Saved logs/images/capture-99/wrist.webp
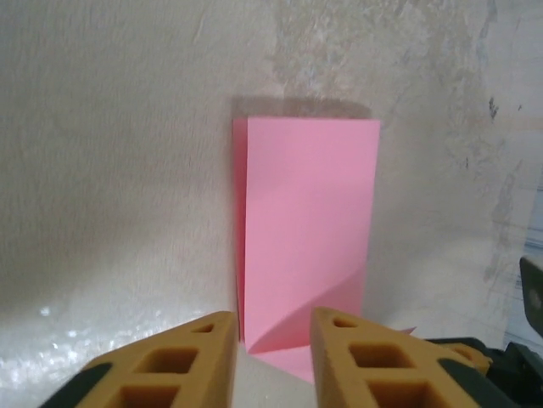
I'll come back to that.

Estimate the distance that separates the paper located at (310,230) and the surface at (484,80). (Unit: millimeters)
262
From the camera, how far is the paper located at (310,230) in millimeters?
162
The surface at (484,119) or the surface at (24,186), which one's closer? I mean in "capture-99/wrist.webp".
surface at (24,186)
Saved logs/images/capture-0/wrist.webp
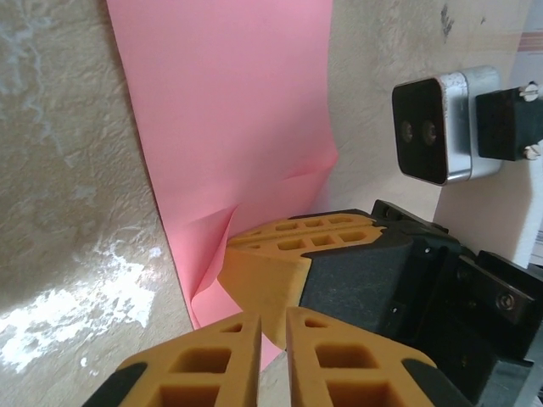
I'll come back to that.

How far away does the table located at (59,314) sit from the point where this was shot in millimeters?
94
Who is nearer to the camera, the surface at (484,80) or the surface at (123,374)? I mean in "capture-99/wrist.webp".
surface at (123,374)
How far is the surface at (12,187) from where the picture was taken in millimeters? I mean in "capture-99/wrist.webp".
87
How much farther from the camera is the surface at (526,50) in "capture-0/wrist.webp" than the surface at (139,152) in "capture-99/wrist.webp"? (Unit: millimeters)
385
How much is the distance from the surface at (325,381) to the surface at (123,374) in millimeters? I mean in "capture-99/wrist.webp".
41
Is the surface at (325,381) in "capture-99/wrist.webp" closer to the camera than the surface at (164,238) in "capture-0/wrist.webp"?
yep
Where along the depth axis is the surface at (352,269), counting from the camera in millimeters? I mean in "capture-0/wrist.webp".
112
